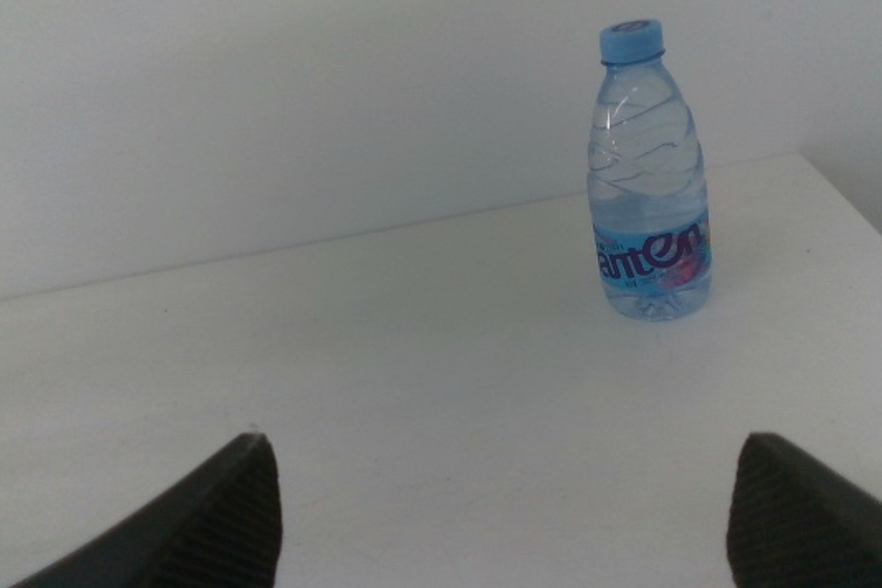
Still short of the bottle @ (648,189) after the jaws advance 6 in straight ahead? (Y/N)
Y
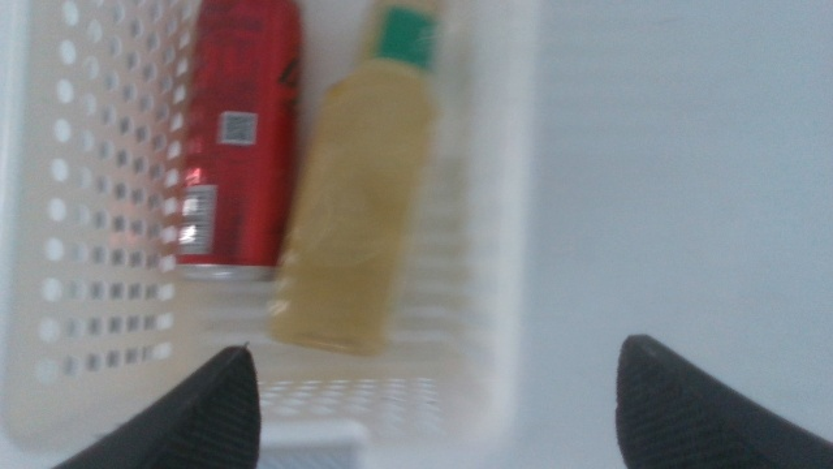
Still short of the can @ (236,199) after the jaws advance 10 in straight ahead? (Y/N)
N
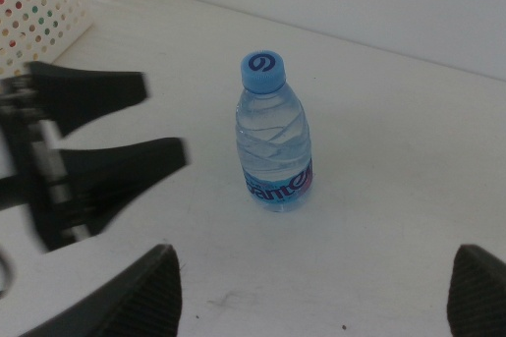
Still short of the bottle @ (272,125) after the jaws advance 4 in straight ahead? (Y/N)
Y
